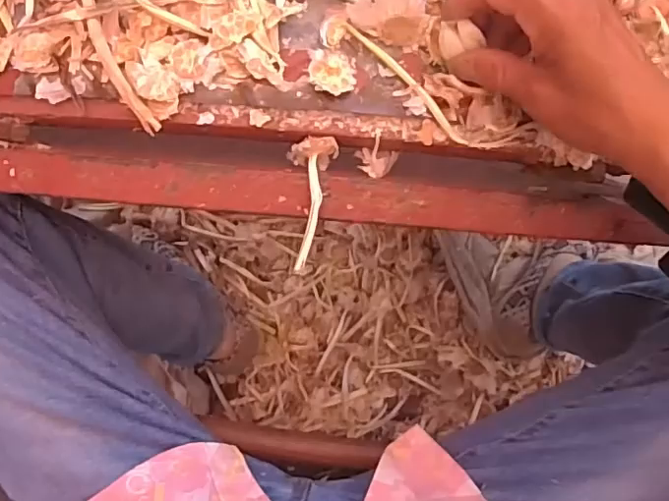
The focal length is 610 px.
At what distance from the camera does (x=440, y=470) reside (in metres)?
0.38

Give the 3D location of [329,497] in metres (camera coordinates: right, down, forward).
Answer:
(0.000, 0.165, 0.379)

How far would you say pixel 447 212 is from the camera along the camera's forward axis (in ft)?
1.08

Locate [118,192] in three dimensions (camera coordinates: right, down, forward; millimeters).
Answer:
(-114, -30, 304)

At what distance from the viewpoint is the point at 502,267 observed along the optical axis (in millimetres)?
712

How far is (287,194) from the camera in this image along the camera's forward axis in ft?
1.04

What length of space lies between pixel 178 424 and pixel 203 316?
0.653ft

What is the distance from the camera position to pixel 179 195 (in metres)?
0.31

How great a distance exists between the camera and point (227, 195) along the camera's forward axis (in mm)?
311

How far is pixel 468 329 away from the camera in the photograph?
0.69 m

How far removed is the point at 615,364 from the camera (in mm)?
368

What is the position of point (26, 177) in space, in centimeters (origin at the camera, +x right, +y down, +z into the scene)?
(-16.5, -3.7, 29.5)

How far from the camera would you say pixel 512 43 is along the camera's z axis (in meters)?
0.29

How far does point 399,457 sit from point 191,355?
0.27m
